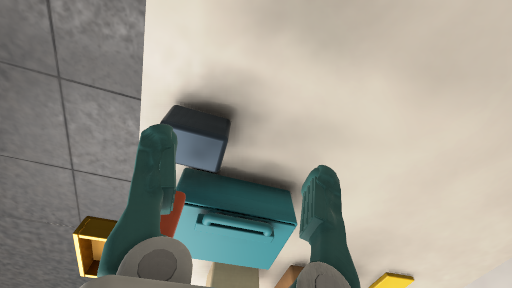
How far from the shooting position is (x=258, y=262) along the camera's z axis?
317 mm

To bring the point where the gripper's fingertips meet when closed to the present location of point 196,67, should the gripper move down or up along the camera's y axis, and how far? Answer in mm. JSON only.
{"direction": "up", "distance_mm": 91}

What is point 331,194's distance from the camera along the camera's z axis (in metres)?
0.108

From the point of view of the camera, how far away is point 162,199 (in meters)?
0.082

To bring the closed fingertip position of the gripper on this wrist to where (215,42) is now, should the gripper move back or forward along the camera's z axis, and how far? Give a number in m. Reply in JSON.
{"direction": "forward", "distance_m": 0.097}

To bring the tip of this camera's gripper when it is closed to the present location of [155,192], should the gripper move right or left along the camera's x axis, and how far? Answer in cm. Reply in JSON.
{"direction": "left", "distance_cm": 2.9}

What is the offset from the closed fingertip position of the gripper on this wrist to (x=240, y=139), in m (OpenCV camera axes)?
(-0.014, -0.015, 0.158)

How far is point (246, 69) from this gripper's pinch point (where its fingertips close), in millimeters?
144

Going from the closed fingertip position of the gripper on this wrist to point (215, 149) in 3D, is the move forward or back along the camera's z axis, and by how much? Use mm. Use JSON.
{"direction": "forward", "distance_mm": 106}

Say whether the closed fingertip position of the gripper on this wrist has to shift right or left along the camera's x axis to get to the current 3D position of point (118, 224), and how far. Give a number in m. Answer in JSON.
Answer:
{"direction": "left", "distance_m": 0.034}

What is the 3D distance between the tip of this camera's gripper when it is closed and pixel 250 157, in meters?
0.174

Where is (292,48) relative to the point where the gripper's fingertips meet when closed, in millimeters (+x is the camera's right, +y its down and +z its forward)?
(44, -108, 102)

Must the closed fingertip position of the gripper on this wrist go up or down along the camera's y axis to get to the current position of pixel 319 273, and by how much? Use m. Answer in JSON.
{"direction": "down", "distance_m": 0.032}

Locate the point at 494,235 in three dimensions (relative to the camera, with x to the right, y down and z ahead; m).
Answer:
(0.443, 0.170, 0.406)

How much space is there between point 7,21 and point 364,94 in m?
1.463

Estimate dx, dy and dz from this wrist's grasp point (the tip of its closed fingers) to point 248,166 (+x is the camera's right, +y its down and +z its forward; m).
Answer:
(-0.004, 0.022, 0.182)

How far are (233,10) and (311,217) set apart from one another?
198mm

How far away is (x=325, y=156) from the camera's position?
29.9 cm

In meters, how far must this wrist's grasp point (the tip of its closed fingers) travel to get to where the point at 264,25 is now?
0.155

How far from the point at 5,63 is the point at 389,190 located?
162.1 centimetres
